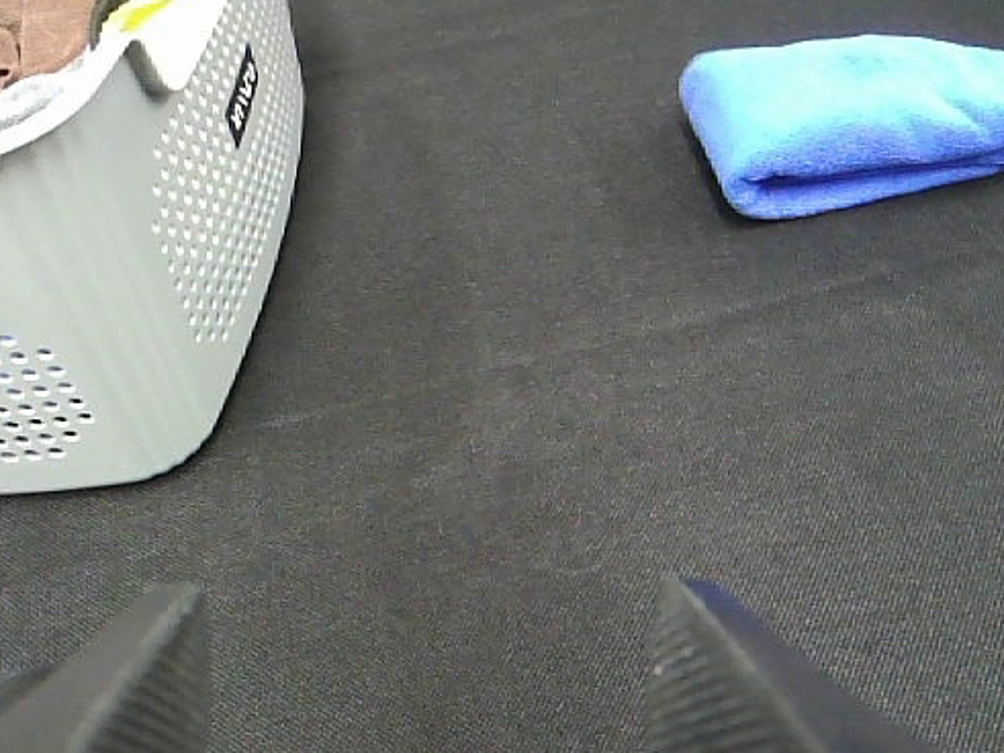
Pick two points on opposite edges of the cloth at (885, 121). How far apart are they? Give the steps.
Physical size ≈ 8.6 cm
Edges: (876, 36), (893, 194)
Size in pixels = √((893 − 876)² + (194 − 36)²) = 159 px
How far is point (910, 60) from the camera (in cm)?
52.3
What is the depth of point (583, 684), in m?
0.373
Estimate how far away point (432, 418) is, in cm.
46.4
